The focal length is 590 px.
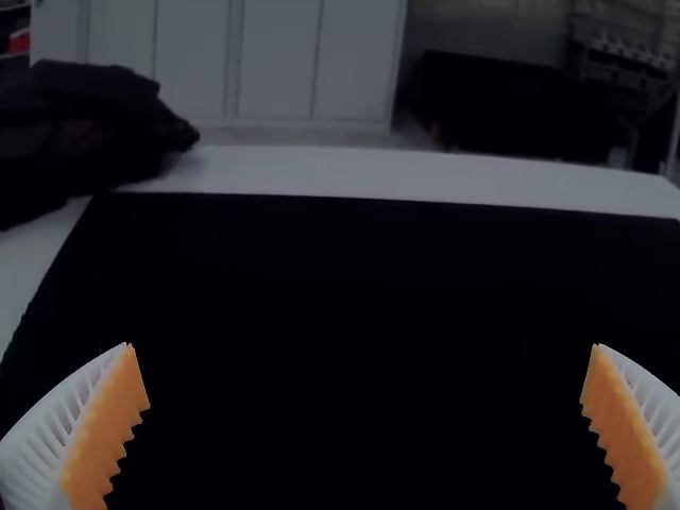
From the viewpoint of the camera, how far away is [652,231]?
34.52 inches

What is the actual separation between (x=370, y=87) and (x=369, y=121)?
0.745 feet

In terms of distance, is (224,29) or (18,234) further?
(224,29)

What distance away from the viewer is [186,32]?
10.296 feet

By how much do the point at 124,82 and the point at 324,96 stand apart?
274.5cm

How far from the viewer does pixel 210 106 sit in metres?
3.43

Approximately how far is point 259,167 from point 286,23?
8.604ft

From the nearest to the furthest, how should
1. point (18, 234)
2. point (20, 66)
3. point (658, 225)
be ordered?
point (18, 234), point (658, 225), point (20, 66)

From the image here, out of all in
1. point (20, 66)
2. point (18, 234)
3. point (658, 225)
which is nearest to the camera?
point (18, 234)

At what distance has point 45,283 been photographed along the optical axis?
21.89 inches

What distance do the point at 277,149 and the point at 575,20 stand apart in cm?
375.0

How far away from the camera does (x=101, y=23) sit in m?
2.99

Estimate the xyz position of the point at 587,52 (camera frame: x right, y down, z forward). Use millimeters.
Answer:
(1561, -1537, 3704)

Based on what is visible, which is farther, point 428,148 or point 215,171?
point 428,148

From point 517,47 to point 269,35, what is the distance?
1.90 metres

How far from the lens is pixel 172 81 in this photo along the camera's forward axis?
3.29 metres

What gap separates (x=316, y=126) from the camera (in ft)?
11.73

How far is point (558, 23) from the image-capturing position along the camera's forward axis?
3.93 meters

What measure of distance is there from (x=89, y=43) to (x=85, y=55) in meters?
0.09

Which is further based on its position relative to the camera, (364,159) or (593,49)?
(593,49)

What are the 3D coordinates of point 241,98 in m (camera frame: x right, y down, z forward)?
(-0.800, -1.037, 3.430)

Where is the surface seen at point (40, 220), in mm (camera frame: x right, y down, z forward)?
(-476, -65, 716)

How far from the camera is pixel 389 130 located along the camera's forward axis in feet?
12.00
